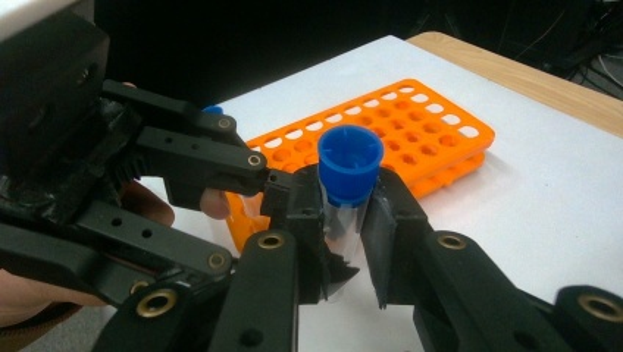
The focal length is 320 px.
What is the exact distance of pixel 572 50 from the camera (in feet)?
4.368

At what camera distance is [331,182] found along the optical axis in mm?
68

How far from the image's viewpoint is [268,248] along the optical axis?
0.215 ft

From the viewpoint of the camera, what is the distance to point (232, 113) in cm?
44.5

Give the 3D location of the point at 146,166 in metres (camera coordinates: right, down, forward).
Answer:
(-0.068, -0.004, 0.132)

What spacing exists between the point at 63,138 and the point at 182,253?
60mm

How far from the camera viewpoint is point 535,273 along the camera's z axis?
0.239 m

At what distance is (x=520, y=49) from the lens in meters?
1.322

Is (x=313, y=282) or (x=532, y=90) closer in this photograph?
(x=313, y=282)

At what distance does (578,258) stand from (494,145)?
133mm

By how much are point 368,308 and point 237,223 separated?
0.118 meters

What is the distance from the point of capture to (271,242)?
6.9cm

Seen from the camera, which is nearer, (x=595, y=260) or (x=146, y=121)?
(x=146, y=121)

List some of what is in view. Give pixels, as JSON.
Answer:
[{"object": "blue cap", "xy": [350, 166]}]

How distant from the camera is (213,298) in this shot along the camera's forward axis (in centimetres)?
6.0

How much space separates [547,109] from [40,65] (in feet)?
1.460

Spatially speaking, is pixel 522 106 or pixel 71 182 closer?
pixel 71 182

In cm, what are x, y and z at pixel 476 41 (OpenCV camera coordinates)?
(72.9, -58.9, 139.4)
